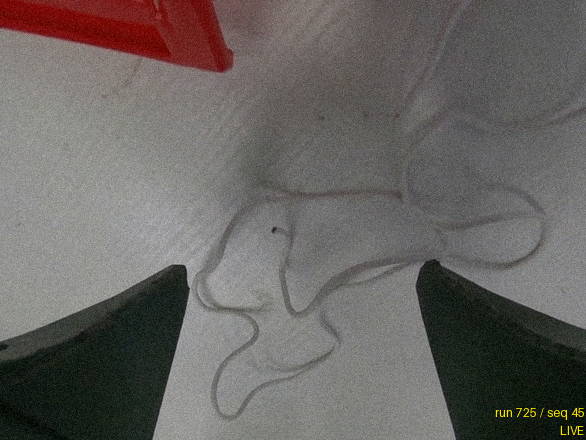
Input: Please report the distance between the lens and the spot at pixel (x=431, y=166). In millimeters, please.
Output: ~152 mm
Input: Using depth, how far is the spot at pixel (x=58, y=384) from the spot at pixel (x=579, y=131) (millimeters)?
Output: ~169 mm
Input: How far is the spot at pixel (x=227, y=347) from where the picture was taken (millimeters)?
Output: ~225 mm
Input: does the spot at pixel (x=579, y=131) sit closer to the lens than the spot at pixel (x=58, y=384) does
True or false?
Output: False
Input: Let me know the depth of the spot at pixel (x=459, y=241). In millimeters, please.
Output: ~165 mm
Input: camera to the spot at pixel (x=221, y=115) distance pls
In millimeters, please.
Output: ~157 mm
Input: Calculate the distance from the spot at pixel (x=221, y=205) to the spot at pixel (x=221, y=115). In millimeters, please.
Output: ~41 mm
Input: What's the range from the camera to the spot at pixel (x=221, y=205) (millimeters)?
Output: ~178 mm
